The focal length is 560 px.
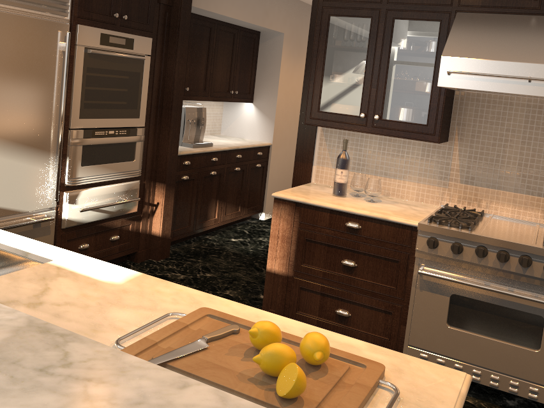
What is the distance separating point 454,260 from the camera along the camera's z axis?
3.09 m

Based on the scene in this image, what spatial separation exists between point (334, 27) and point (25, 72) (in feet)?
6.40

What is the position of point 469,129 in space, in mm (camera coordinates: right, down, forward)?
(1268, -476, 3558)

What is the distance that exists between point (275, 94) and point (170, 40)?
6.65ft

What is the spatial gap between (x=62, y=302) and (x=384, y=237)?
2061mm

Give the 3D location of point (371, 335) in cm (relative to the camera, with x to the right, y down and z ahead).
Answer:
(59, 77, 343)

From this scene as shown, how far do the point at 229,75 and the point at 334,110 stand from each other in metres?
2.56

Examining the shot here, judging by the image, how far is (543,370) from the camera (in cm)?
299

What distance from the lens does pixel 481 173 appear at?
357 centimetres

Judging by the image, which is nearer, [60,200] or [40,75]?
[40,75]

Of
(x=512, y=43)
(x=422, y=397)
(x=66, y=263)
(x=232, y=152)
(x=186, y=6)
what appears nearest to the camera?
(x=422, y=397)

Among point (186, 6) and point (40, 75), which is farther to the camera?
point (186, 6)

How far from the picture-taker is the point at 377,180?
3.55m

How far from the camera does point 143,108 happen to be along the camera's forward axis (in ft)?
14.5

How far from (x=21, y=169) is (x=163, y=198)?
1.39 metres

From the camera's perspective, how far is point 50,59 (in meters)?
3.55

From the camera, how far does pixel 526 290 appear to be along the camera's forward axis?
9.74 feet

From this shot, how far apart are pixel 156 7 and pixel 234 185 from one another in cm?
217

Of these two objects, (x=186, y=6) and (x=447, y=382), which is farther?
(x=186, y=6)

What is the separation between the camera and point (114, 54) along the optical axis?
3.96 metres

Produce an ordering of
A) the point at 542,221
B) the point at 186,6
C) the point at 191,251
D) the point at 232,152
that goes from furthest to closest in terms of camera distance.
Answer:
the point at 232,152, the point at 191,251, the point at 186,6, the point at 542,221

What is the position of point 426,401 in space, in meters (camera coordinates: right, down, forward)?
(0.35, 0.45, 1.34)

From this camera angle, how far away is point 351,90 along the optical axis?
358 centimetres
